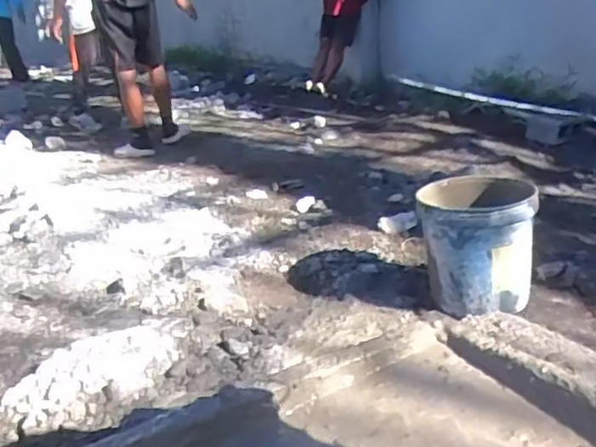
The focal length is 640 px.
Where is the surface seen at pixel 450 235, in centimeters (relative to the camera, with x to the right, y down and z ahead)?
(41.4, 3.4, 173.5)

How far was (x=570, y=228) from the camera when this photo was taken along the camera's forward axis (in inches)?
104.06

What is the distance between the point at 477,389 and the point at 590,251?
4.361ft

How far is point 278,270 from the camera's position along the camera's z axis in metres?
2.212

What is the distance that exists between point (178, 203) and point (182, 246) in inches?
20.29

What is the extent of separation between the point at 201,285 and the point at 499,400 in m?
1.145

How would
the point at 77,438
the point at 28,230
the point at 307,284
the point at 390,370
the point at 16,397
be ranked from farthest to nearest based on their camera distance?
1. the point at 28,230
2. the point at 307,284
3. the point at 16,397
4. the point at 77,438
5. the point at 390,370

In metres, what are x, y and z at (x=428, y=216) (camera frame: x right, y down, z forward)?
(0.363, -0.020, 1.768)

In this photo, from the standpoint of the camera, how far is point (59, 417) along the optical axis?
1465 mm

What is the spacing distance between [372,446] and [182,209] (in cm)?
189.6

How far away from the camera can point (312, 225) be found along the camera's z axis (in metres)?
2.583

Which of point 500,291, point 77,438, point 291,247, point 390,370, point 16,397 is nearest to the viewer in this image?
point 390,370

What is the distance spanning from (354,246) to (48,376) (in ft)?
3.879

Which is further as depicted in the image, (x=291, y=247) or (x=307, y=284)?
(x=291, y=247)

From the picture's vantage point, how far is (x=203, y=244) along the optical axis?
2.425 meters

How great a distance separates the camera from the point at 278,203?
9.398 ft

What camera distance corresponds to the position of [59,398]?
4.962 feet

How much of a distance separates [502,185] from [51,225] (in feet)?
6.006

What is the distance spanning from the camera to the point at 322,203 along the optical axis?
110.55 inches

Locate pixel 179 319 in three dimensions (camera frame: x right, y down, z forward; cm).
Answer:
(-33.6, 27.5, 181.6)

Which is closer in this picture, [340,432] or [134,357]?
[340,432]

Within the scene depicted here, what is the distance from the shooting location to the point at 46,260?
7.929 feet

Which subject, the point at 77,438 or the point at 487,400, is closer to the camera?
the point at 487,400
